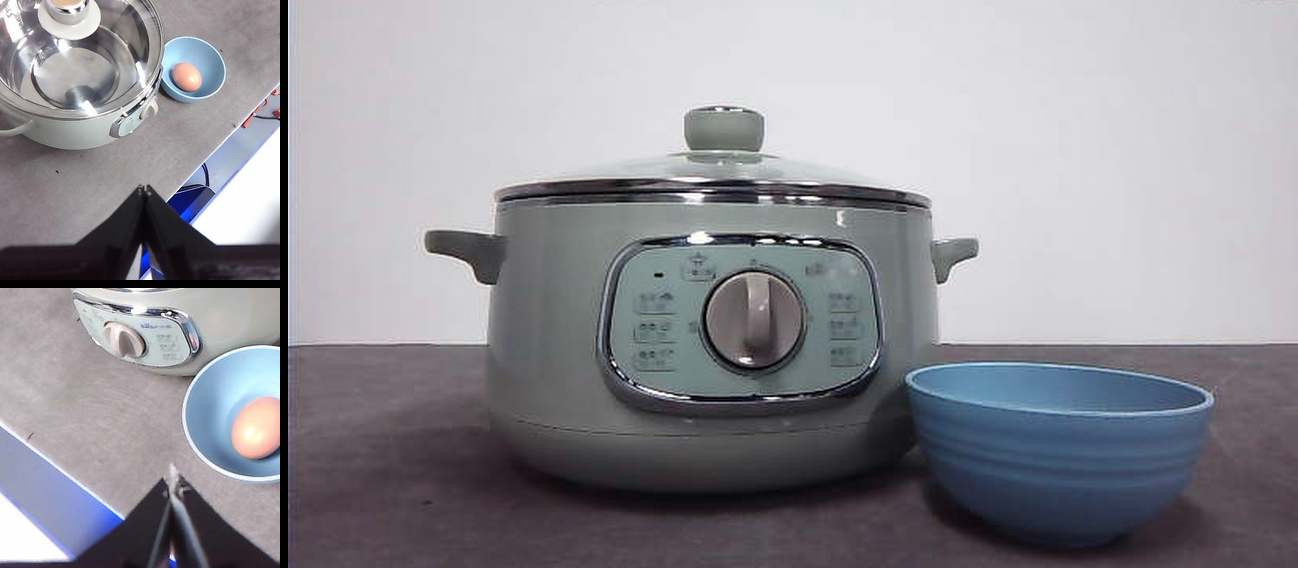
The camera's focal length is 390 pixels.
The scene depth at the point at (201,445) is 0.321 m.
Between the point at (86,408) and the brown egg at (261,426), the one lying at greater depth is the point at (86,408).
The depth of the point at (123,336) is 0.329 m.
The distance between the lens and the point at (101,452) is 0.393 m.
The distance separating the brown egg at (261,426) and the point at (123,336) is roughly 0.137 m.
From the viewpoint of this photo, the point at (7,314) is 0.527 m away.
The range from the camera to the point at (53,301) is 0.513 m.
